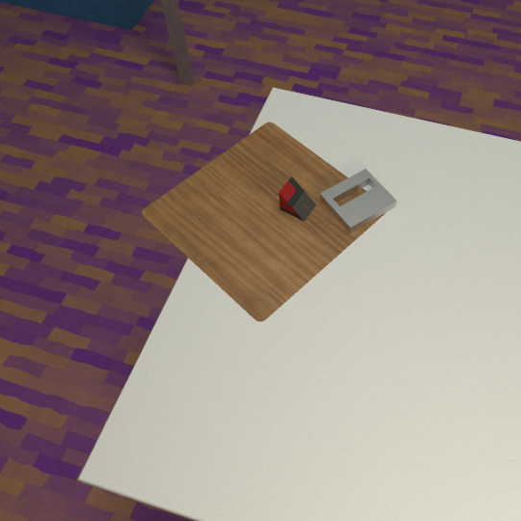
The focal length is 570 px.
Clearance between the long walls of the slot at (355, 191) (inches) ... 0.9
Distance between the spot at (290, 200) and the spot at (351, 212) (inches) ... 4.7
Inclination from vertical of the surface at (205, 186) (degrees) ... 90
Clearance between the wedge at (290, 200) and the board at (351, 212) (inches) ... 0.5
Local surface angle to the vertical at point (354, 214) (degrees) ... 90
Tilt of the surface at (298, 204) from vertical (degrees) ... 46
